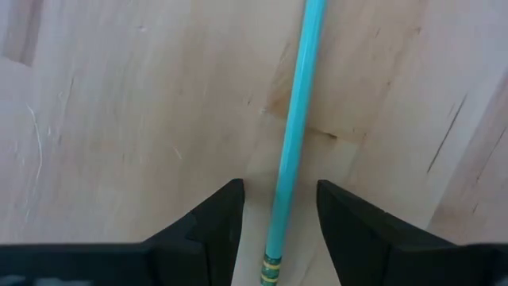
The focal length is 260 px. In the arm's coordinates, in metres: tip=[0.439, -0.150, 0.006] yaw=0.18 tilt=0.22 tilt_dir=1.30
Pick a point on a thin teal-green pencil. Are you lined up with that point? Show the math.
Thin teal-green pencil: pixel (298, 119)
Where the gripper would land: (280, 190)
Offset right in the picture ≈ 0.004 m
Offset up in the picture ≈ 0.031 m
Picture right, in the arm's axes = (cos(yaw), sin(yaw)) = (cos(0.18), sin(0.18)) = (0.984, 0.179)
Picture up, in the arm's axes = (-sin(yaw), cos(yaw)) = (-0.179, 0.984)
Move = offset right × picture right + offset up × picture up = 0.004 × (0.984, 0.179) + 0.031 × (-0.179, 0.984) = (-0.002, 0.031) m
New position = tip + move = (0.439, -0.150) + (-0.002, 0.031) = (0.437, -0.119) m
Length of the move = √((-0.002)² + 0.031²) = 0.031 m
Lined up (within 0.02 m)? 0.031 ≥ 0.02, so no
